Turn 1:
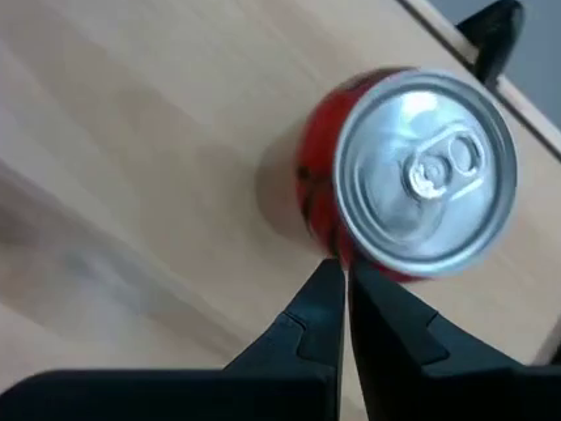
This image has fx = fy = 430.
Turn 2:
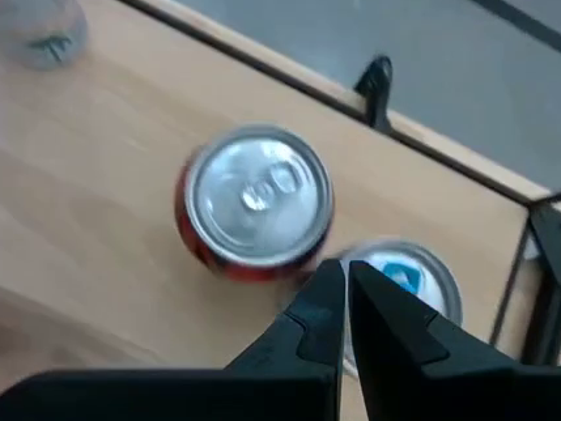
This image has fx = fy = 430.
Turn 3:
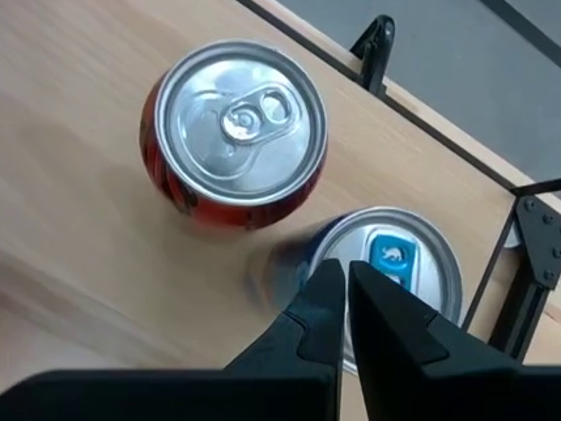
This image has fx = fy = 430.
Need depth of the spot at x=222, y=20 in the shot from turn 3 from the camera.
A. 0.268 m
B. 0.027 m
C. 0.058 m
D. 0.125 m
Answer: A
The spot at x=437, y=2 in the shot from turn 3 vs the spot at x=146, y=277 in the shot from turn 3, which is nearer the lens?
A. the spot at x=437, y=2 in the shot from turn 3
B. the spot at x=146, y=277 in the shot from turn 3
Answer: B
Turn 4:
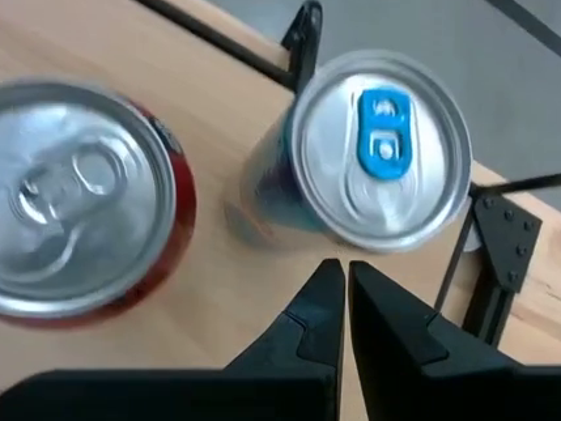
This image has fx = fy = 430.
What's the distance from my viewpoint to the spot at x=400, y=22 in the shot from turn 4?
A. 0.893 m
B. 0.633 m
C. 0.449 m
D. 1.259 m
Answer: D
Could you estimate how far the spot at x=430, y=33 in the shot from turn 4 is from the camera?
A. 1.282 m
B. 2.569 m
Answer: A
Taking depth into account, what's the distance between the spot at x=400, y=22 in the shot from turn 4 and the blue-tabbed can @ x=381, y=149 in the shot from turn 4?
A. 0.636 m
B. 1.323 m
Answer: B
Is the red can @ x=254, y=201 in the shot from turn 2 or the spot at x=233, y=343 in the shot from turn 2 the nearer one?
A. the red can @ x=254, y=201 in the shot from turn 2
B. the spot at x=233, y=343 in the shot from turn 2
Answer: A
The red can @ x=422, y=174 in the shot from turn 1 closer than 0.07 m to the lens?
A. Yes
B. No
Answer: B
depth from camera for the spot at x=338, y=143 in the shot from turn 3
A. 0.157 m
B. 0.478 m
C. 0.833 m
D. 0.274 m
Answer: D
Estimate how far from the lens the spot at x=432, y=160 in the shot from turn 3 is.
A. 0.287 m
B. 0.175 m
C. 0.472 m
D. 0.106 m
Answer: A
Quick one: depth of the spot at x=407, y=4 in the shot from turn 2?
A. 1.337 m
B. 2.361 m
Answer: A
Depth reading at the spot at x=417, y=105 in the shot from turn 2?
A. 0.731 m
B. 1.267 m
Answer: B
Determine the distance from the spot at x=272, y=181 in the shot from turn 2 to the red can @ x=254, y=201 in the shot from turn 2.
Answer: 0.011 m
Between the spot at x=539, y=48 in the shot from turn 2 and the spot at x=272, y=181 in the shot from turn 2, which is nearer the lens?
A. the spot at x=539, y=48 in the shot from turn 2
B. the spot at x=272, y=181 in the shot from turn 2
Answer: B
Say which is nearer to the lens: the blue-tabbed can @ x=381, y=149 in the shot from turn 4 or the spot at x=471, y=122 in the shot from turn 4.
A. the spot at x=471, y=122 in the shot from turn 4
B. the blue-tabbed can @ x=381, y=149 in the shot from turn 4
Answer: B
